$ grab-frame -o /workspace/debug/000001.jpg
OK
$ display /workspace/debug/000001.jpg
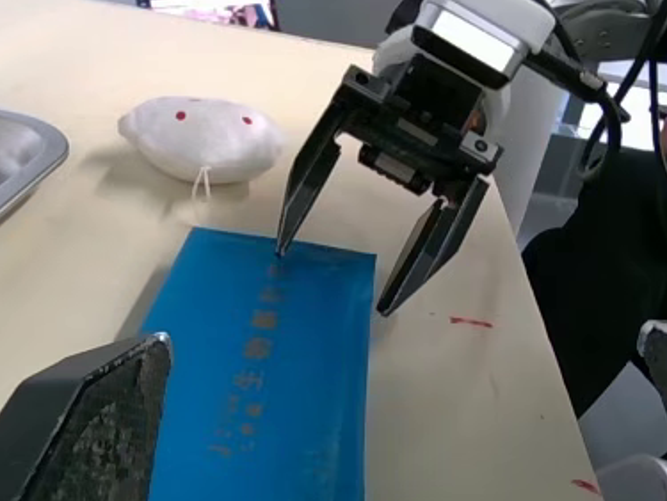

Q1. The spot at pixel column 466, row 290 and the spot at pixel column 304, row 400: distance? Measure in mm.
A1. 143

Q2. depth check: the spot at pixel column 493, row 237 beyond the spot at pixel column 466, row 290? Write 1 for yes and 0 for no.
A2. 1

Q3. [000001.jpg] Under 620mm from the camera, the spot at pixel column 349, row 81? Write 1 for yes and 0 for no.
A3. 1

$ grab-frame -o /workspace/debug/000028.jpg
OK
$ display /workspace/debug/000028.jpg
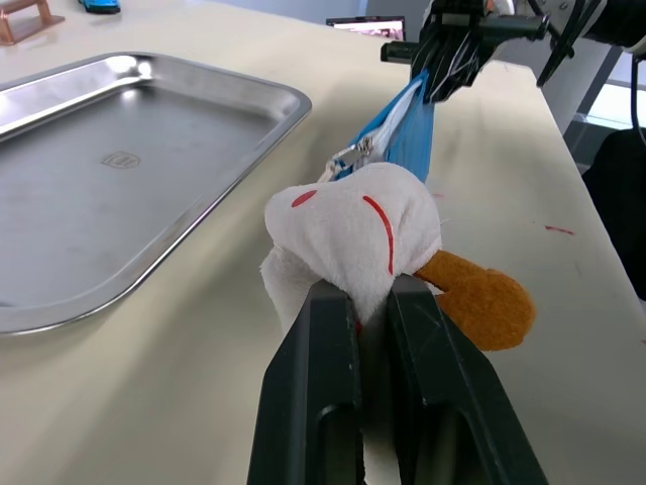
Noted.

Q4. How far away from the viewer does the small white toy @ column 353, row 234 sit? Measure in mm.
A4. 83

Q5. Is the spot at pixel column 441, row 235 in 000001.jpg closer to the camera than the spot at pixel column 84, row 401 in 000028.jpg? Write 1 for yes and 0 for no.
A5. 0

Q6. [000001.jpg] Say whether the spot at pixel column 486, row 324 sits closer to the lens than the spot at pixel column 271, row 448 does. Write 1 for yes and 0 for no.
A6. 0

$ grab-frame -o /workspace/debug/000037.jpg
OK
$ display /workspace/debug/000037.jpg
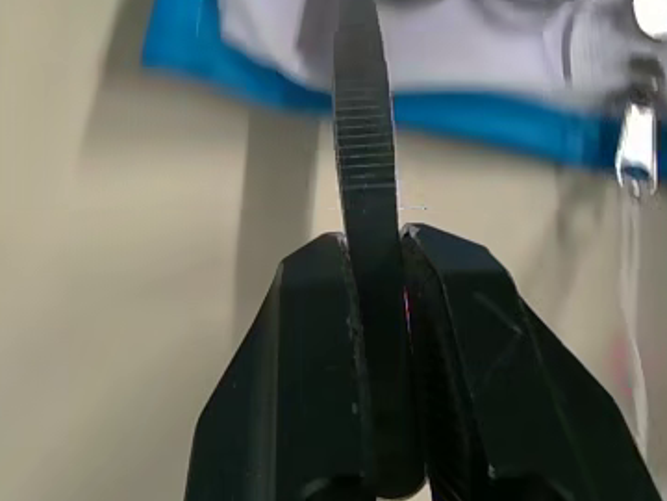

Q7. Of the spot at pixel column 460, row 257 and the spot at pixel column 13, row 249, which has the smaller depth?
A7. spot at pixel column 460, row 257

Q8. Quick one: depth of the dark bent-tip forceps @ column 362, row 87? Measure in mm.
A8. 109

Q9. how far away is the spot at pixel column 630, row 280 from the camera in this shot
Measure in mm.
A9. 128

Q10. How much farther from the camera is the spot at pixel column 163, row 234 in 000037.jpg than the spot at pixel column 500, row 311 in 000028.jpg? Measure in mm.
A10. 38

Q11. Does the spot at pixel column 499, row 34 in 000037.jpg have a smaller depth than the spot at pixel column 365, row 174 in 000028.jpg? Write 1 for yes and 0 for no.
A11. 0

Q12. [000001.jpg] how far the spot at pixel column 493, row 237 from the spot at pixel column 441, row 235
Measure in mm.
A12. 109

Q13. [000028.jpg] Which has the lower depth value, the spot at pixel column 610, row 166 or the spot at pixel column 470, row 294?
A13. spot at pixel column 470, row 294

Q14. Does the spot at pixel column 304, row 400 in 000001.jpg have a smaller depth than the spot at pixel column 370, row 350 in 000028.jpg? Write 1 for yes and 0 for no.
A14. 0

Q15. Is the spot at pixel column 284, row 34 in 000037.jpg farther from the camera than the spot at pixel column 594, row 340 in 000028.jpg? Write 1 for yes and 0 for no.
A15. 0

